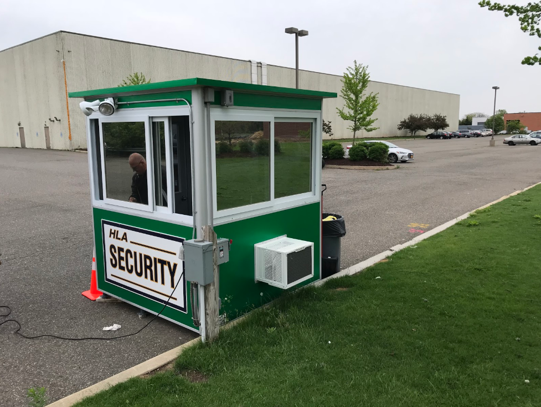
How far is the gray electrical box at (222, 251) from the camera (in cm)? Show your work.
Edges: (222, 237), (222, 263)
Actual span ≈ 24.1 cm
Span in the image = 263 - 237 = 26 px
Focal length ≈ 460 px
Distance from the camera = focal length * actual span / span in the image = 460 * 24.1 / 26 = 426.4 cm
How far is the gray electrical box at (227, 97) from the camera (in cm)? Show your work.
Edges: (227, 89), (227, 106)
Actual span ≈ 16.1 cm
Span in the image = 106 - 89 = 17 px
Distance from the camera = focal length * actual span / span in the image = 460 * 16.1 / 17 = 435.6 cm
